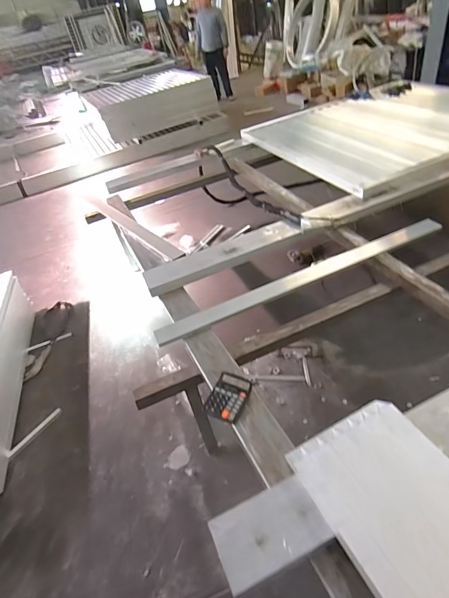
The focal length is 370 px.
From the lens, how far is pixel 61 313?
235.9 cm

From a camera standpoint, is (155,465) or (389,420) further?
(155,465)

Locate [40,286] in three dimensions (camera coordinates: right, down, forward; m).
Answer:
(-1.322, -0.088, 2.629)

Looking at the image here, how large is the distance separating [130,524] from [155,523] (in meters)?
0.099

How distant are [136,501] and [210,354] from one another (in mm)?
717

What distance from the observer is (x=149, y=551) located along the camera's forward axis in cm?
133.1

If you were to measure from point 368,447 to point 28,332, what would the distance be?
6.674 ft

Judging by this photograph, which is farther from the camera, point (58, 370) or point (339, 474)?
point (58, 370)

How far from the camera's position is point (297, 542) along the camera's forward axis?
30.23 inches

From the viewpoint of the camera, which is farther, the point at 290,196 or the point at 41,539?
the point at 290,196

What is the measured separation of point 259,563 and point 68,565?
0.947m

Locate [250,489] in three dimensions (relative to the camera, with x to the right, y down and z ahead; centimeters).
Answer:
(10.5, 76.4, 147.0)

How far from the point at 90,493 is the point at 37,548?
0.244m

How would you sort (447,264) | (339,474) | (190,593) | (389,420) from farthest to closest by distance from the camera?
(447,264) > (190,593) > (389,420) > (339,474)

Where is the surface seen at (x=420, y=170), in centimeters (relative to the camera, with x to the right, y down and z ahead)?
(98.6, -64.9, 184.5)

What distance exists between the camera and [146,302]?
2.333m

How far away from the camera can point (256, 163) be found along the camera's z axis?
8.668 feet

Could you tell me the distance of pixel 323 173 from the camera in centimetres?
194.6

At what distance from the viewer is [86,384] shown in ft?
6.424

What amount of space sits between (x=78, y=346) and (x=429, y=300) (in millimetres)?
1836

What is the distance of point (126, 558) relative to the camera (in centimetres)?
132.1

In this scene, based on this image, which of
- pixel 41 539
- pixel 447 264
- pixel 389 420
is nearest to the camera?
pixel 389 420

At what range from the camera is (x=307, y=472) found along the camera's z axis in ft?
2.758
